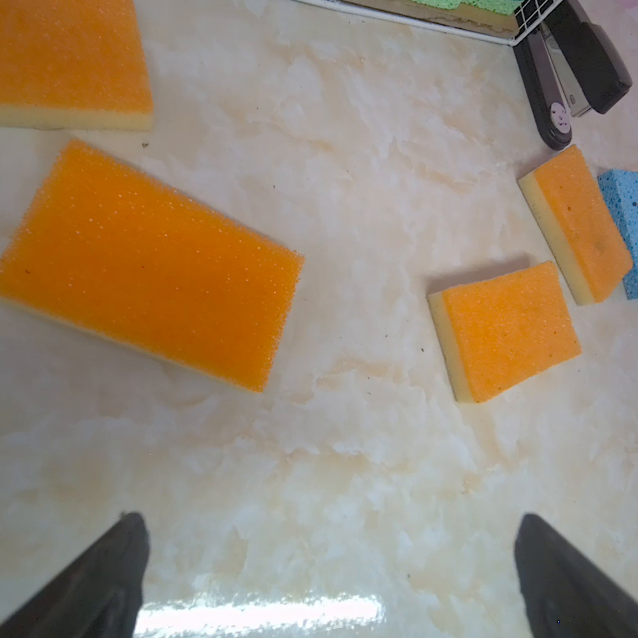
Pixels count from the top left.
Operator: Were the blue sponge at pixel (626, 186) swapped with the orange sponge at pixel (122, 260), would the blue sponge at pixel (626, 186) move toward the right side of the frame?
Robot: No
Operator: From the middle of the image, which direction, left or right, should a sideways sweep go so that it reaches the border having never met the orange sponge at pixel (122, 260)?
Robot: Right
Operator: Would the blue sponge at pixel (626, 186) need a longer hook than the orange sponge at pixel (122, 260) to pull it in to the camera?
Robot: Yes
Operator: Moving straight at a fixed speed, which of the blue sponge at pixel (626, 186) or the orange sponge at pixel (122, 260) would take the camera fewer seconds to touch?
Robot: The orange sponge
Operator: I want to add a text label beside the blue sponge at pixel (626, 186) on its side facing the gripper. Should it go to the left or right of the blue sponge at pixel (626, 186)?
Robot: Left
